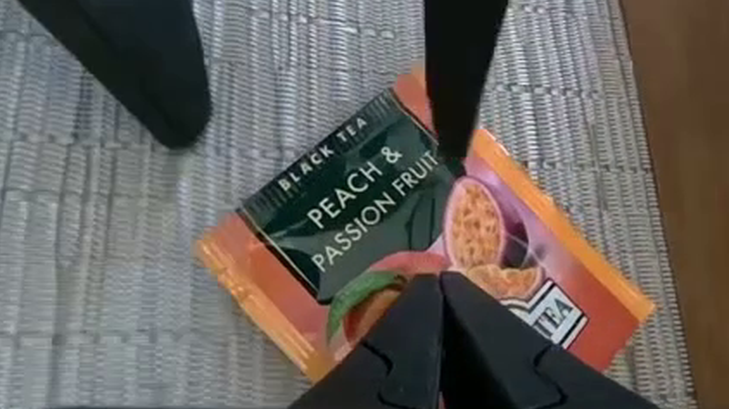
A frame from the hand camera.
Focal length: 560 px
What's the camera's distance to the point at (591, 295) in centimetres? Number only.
12.3
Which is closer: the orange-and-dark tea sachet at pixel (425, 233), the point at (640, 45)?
orange-and-dark tea sachet at pixel (425, 233)
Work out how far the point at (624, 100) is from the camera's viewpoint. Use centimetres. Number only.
14.5
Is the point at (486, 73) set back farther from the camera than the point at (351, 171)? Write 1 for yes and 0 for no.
0
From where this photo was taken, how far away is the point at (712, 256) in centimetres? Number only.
12.2
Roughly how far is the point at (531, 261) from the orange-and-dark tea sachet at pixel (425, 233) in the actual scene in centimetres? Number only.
2.5
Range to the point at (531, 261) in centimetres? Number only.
12.2
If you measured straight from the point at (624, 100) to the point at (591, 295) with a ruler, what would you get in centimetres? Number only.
5.6
